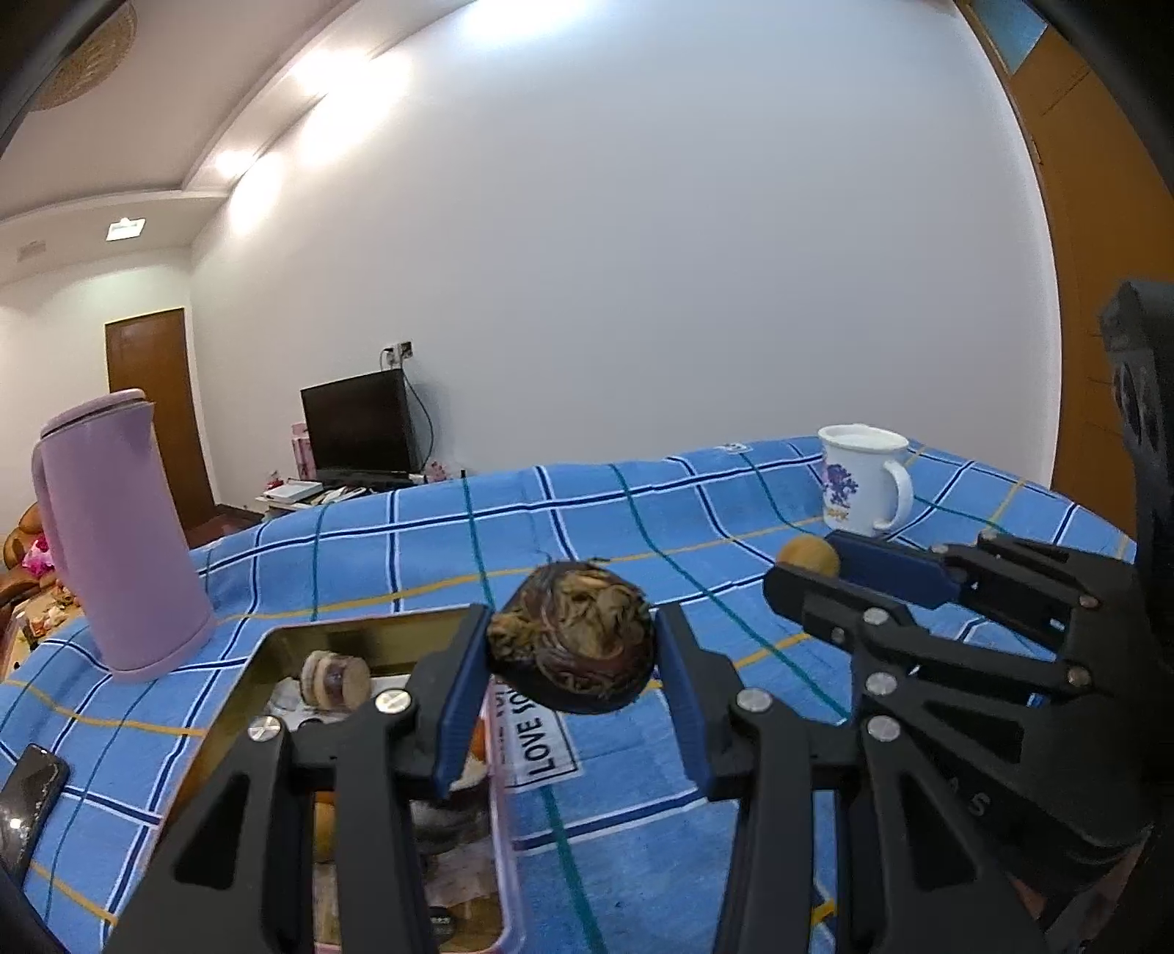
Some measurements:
To shift a digital zoom from framing the mug to framing the dark round fruit at pixel column 572, row 641, which horizontal direction must the view pan in the image, left or right?
Options: left | right
left
If x increases rightward in the image, is the image x of the mug minus the image x of the dark round fruit at pixel column 572, row 641 positive or negative?
Options: negative | positive
positive
Suppose a radar at the camera lens pinged once. Would the echo off the dark round fruit at pixel column 572, row 641 arrive after the echo off the mug?
Options: yes | no
no
